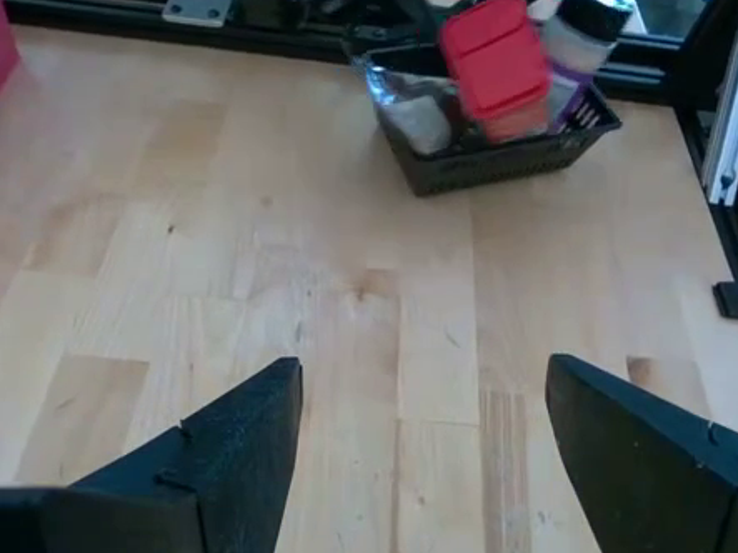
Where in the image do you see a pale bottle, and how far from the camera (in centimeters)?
(577, 24), 31.9 centimeters

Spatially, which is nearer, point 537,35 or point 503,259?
point 537,35

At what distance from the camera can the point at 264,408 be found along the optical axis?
3.18 inches

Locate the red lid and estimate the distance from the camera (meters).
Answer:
(495, 62), 0.297 meters

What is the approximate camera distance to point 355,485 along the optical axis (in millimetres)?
273

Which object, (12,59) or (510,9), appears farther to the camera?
(12,59)

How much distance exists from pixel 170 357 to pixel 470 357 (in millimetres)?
172

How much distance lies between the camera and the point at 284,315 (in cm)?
32.3

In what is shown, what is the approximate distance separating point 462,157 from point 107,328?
0.788 ft

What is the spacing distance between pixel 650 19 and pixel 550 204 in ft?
0.89

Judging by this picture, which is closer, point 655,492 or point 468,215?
point 655,492

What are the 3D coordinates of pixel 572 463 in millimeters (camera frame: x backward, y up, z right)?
(-95, -33, 36)

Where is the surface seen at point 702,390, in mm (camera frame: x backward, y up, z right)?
(-320, -69, 200)

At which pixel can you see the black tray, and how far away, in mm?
(502, 150), 353 mm

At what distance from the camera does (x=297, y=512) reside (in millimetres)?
264

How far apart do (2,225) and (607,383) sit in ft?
1.22

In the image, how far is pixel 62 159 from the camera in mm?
373

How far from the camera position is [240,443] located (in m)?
0.07

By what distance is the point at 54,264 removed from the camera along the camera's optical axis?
0.33m

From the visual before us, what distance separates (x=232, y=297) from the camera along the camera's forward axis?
32.7 centimetres
